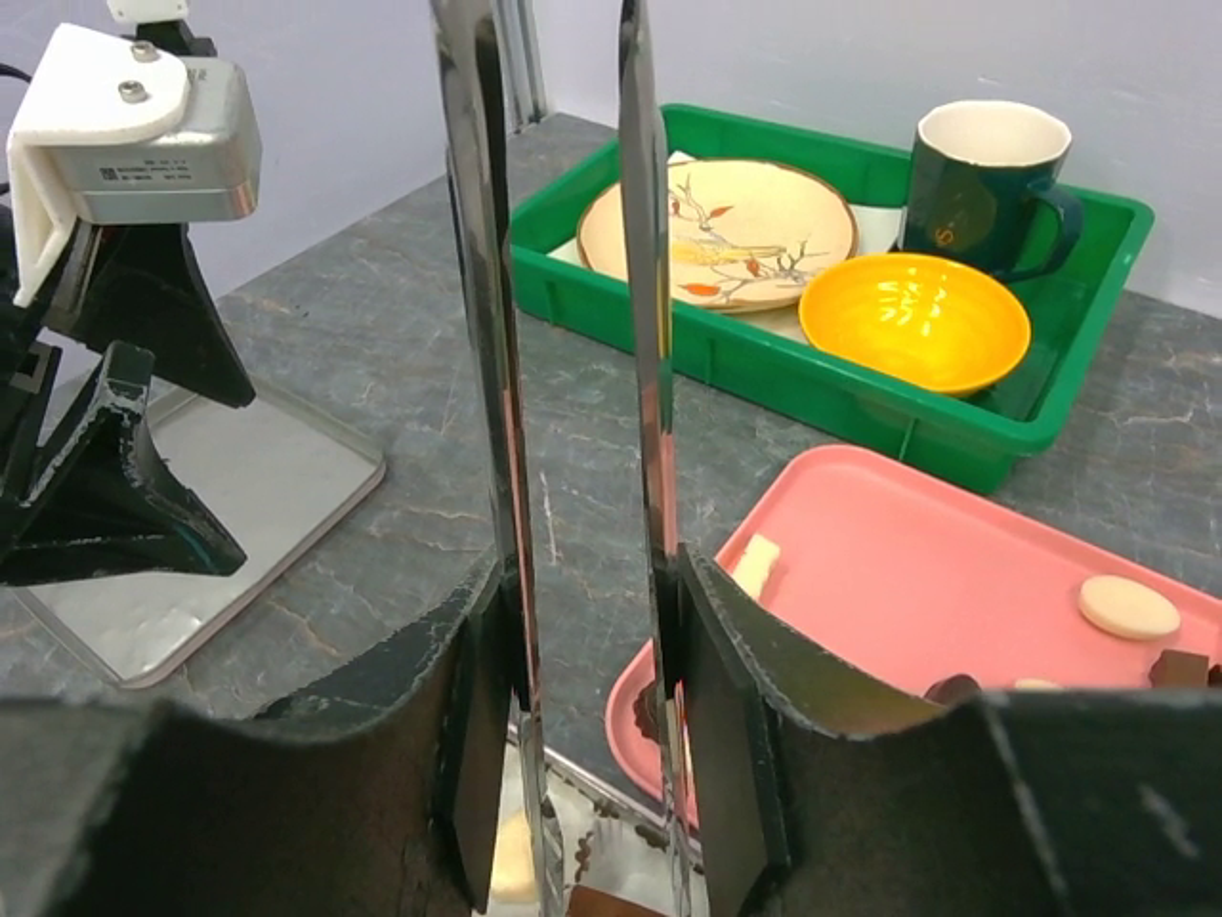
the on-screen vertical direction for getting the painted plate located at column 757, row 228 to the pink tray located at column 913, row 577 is down
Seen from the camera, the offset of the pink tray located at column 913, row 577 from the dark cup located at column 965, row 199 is 5.8 centimeters left, 21.1 centimeters down and 6.5 centimeters back.
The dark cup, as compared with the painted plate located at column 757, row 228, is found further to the right in the image.
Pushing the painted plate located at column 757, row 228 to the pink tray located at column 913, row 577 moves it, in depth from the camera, closer
